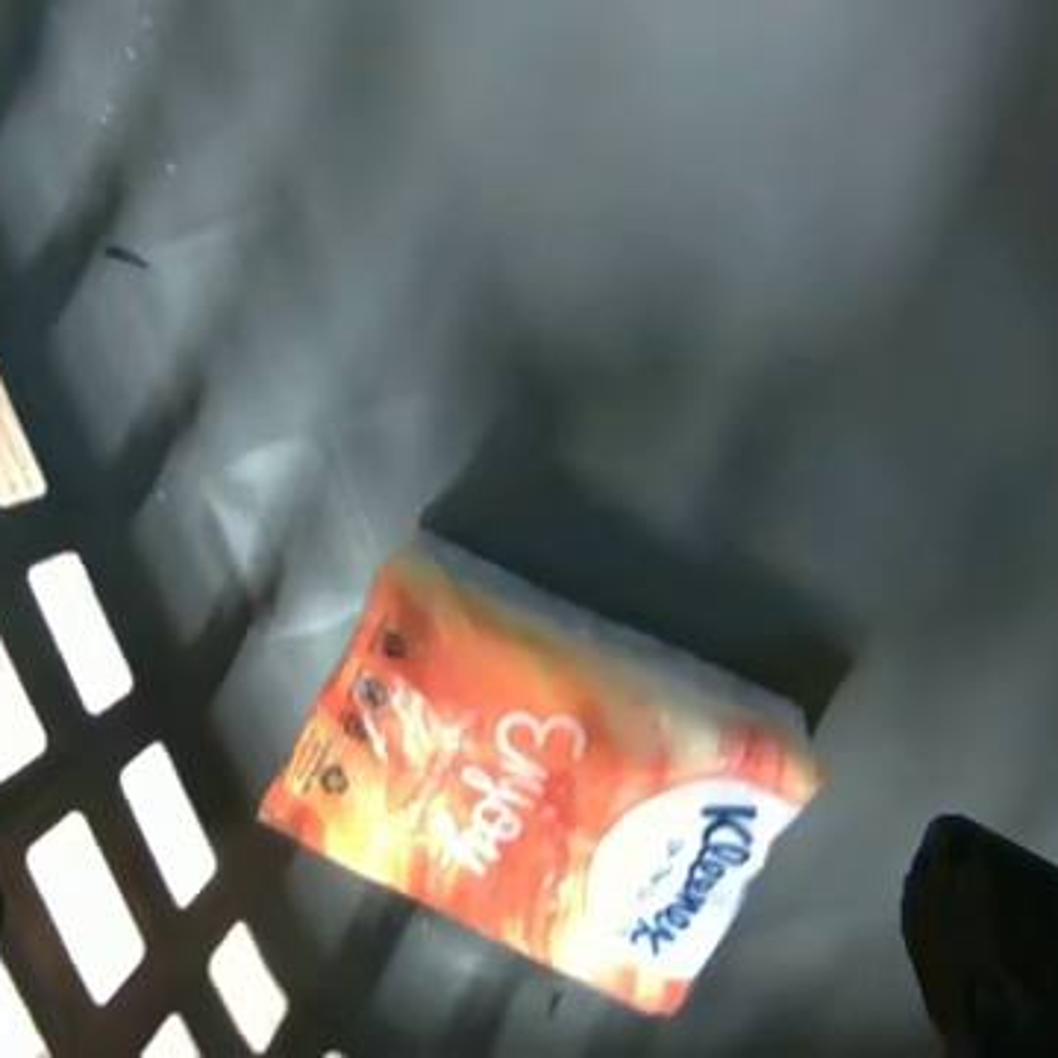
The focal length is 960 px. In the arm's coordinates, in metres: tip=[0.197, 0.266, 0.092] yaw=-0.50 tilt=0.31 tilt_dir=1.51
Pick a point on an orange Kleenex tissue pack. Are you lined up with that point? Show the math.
Orange Kleenex tissue pack: at (542, 780)
Where the gripper would land: (477, 704)
Error right in the picture ≈ 0.010 m
Error up in the picture ≈ -0.010 m
Picture right, in the arm's axes = (cos(yaw), sin(yaw)) = (cos(-0.50), sin(-0.50)) = (0.878, -0.479)
Picture up, in the arm's axes = (-sin(yaw), cos(yaw)) = (0.479, 0.878)
Move = error right * picture right + error up * picture up = 0.010 * (0.878, -0.479) + (-0.010) * (0.479, 0.878) = (0.004, -0.014) m
Target = tip + move = (0.197, 0.266) + (0.004, -0.014) = (0.201, 0.252) m
Distance to move = sqrt(0.004^2 + (-0.014)^2) = 0.015 m
Lined up (within 0.02 m)? 0.015 < 0.02, so yes
